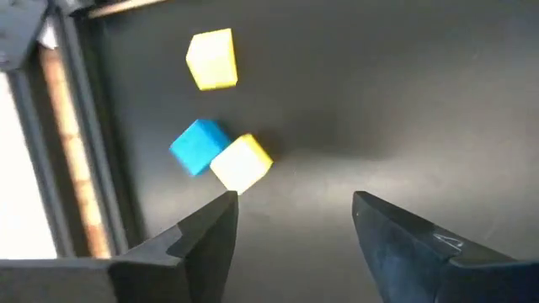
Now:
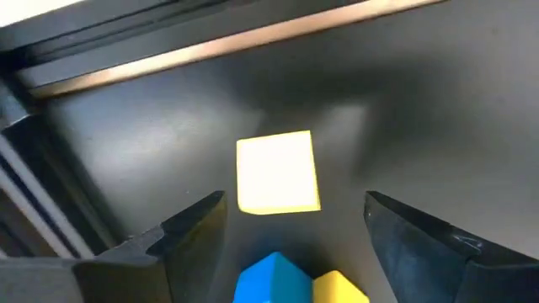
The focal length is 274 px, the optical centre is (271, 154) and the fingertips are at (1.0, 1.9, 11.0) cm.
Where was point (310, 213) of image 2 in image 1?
[229, 88]
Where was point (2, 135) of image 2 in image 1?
[69, 16]
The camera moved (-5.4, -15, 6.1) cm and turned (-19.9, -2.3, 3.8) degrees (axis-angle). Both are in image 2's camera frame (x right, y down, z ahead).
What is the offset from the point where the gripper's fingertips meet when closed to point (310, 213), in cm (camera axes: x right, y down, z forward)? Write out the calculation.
Match in image 1: (229, 88)
Lens distortion: small
With the camera's turn undone = (229, 88) rotated by (19.9, 2.3, -3.8) degrees = (226, -23)
Parallax in y = -23 - 213 = -236 px
Pixels from centre = -23 - 154 = -177 px
Depth = (focal length * move down - pixels from centre * move ahead) / parallax = (274 * (-15) - (-177) * 6.1) / (-236) = (-4110 - (-1079.7)) / (-236) = -3030.3 / (-236) = 12.8 cm
Right of the camera = (x - centre x) * depth / focal length = (310 - 271) * 12.8 / 274 = 1.8 cm
Down from the camera = (y - centre y) * depth / focal length = (213 - 154) * 12.8 / 274 = 2.8 cm
Offset = (right, down, depth) - fingertips = (1.8, 2.8, 12.8) - (1.0, 1.9, 11.0) = (0.8, 0.9, 1.8) cm
Is that point where the fingertips would close? maybe
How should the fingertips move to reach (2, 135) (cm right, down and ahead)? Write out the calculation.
Match in image 1: (69, 16)
Lens distortion: small
With the camera's turn undone = (69, 16) rotated by (19.9, 2.3, -3.8) degrees = (18, -108)
Parallax in y = -108 - 135 = -243 px
Pixels from centre = -108 - 154 = -262 px
Depth = (focal length * move down - pixels from centre * move ahead) / parallax = (274 * (-15) - (-262) * 6.1) / (-243) = (-4110 - (-1598.2)) / (-243) = -2511.8 / (-243) = 10.3 cm
Right of the camera ≈ -10.3 cm
Down from the camera ≈ -0.7 cm
Offset = (right, down, depth) - fingertips = (-10.3, -0.7, 10.3) - (1.0, 1.9, 11.0) = (-11.3, -2.6, -0.7) cm
Is that point where the fingertips would close? no
